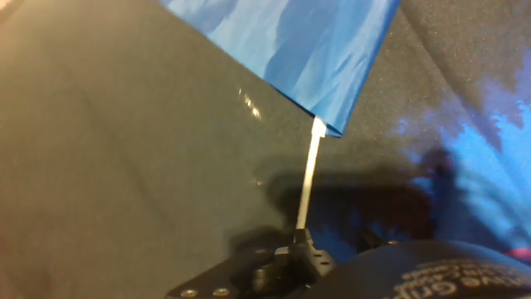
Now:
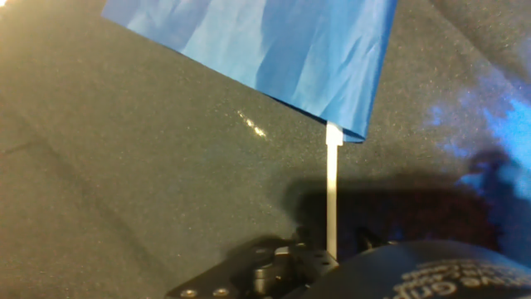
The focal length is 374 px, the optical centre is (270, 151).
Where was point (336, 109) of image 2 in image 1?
[324, 107]
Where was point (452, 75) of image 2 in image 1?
[421, 96]
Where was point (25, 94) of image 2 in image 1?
[73, 49]
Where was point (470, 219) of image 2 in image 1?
[414, 212]
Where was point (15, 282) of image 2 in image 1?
[40, 202]
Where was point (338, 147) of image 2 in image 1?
[321, 138]
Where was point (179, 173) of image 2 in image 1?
[190, 136]
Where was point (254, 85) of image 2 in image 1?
[262, 75]
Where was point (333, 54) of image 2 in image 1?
[329, 62]
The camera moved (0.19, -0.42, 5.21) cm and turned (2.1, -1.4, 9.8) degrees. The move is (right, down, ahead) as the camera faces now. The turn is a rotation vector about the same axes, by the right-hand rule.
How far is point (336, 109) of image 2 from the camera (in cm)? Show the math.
Match in image 1: (324, 107)
Lens distortion: small
Corrected for the turn = (324, 107) rotated by (-2.1, 1.4, -9.8) degrees = (326, 111)
Disparity in x = 326 - 336 = -10 px
Pixels from centre = 326 - 270 = 56 px
Depth = (focal length * move right - pixels from centre * move ahead) / disparity = (374 * 0.19 - 56 * 5.21) / (-10) = (71.06 - 291.76) / (-10) = -220.7 / (-10) = 22.1 cm
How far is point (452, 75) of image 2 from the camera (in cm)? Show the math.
Match in image 1: (421, 96)
Lens distortion: small
Corrected for the turn = (421, 96) rotated by (-2.1, 1.4, -9.8) degrees = (420, 84)
Disparity in x = 420 - 452 = -32 px
Pixels from centre = 420 - 270 = 150 px
Depth = (focal length * move right - pixels from centre * move ahead) / disparity = (374 * 0.19 - 150 * 5.21) / (-32) = (71.06 - 781.5) / (-32) = -710.44 / (-32) = 22.2 cm
